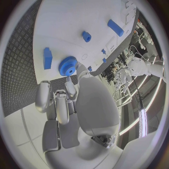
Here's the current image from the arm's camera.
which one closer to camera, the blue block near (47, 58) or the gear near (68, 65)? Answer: The blue block.
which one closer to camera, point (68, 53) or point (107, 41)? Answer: Point (68, 53).
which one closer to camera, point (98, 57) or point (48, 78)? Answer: Point (48, 78).
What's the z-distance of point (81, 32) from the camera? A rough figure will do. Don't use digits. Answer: Seventy-six millimetres.
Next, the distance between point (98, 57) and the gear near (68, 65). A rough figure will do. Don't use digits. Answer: One hundred seventy-three millimetres.
